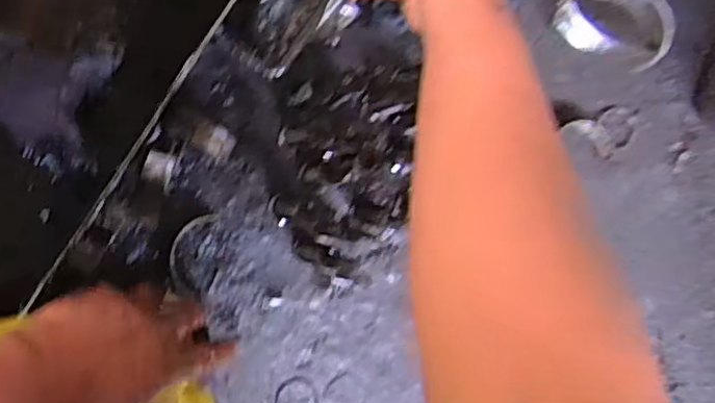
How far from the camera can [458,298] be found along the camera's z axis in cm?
30.8

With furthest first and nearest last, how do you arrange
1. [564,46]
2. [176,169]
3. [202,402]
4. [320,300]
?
[564,46], [320,300], [176,169], [202,402]

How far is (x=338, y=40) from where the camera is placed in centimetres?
60.8

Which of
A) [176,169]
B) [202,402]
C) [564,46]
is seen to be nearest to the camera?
[202,402]

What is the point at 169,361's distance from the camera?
1.323 ft

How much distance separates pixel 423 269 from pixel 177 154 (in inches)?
11.84

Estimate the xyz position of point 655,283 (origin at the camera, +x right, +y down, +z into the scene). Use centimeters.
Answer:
(27.8, 7.7, 75.1)

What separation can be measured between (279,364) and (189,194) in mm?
172

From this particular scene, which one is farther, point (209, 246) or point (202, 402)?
point (209, 246)

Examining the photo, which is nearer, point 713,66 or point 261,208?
point 261,208

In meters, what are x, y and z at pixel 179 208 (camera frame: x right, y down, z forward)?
(-0.158, 0.007, 0.567)

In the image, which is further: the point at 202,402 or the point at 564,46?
the point at 564,46

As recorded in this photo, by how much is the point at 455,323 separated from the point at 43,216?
355mm

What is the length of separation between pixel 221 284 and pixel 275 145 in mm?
133

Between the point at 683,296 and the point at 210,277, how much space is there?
475 millimetres

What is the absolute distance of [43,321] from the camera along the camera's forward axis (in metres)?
0.35

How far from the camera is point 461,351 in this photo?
29.9 centimetres

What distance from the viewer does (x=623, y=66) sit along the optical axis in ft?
2.29

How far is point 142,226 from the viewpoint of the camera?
54.1 cm

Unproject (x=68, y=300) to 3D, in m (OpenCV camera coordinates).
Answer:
(-0.171, 0.059, 0.371)

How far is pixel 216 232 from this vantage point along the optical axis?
57.7 centimetres

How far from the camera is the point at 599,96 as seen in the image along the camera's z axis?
71.4cm

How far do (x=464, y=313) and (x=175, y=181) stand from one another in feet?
1.08
